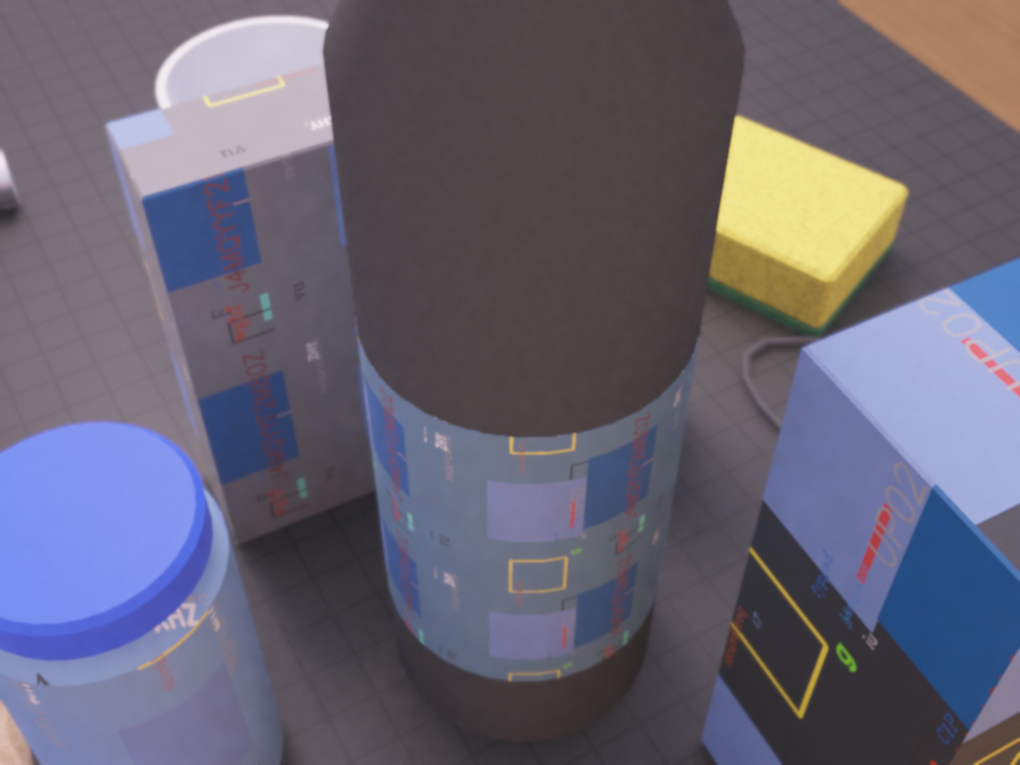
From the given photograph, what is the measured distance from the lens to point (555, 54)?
0.737 ft

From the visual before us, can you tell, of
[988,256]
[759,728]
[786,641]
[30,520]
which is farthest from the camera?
[988,256]

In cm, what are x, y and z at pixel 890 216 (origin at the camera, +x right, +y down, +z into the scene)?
(16.1, -7.0, 53.0)

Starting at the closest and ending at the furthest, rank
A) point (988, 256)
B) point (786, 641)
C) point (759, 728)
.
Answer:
point (786, 641) < point (759, 728) < point (988, 256)

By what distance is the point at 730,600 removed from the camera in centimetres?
44.1

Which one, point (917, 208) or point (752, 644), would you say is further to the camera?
point (917, 208)

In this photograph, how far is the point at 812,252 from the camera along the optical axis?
1.671ft

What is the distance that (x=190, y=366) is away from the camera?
0.384 meters

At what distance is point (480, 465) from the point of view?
0.983 feet

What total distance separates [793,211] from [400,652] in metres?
0.250

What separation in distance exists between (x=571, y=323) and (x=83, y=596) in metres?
0.129

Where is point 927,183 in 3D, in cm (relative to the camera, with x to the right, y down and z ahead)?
(19.9, -9.5, 59.5)

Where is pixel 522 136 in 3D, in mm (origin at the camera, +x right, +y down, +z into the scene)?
(2, -45, 230)

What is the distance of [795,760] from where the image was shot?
345 mm

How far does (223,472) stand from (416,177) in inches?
8.34

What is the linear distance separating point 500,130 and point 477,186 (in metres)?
0.012

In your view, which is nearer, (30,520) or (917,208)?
(30,520)

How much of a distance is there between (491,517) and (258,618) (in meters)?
0.154

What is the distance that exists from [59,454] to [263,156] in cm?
9.8

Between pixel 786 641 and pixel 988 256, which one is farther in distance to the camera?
pixel 988 256

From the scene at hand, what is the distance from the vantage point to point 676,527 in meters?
0.462

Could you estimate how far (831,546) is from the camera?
0.286m

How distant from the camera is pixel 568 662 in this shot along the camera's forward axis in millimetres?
371
